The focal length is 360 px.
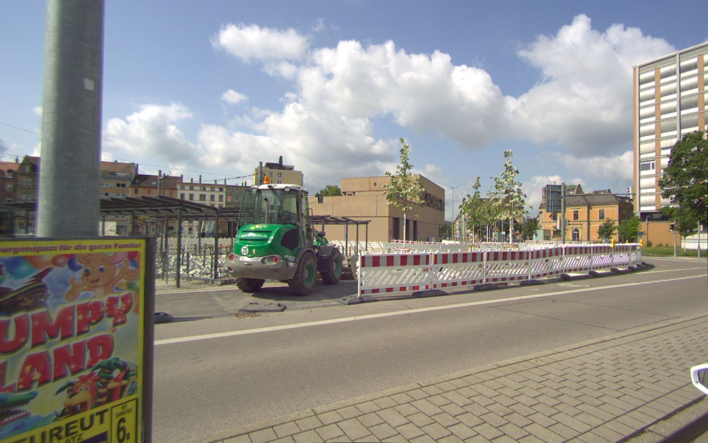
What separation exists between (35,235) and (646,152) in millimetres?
99425

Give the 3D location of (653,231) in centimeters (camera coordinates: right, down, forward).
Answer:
(5354, 121, 6549)

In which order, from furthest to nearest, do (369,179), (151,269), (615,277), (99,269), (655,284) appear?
(369,179) > (151,269) > (615,277) > (655,284) > (99,269)

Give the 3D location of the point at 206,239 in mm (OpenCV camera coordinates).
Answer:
(-10265, 980, 24753)

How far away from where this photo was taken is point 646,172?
251 feet

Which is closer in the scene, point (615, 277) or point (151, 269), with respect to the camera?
point (615, 277)

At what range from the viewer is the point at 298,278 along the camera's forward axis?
28.5 ft

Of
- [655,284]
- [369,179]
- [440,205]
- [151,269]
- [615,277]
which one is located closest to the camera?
[655,284]

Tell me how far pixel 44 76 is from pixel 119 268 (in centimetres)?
576

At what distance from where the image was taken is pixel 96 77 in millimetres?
1446

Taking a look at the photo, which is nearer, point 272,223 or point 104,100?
point 104,100

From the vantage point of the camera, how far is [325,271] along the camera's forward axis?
1061 centimetres

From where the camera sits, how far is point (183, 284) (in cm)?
1119

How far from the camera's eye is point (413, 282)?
930 centimetres

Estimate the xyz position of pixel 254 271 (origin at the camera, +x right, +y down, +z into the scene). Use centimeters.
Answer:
(-234, 105, 829)

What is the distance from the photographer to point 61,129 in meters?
1.30

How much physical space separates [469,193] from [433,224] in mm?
17924

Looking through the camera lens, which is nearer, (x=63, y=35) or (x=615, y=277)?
(x=63, y=35)

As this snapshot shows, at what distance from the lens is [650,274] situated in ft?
44.9

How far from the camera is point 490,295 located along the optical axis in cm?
879

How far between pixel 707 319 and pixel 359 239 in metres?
21.1

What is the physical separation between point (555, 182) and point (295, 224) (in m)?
30.3

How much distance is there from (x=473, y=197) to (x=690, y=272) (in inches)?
496
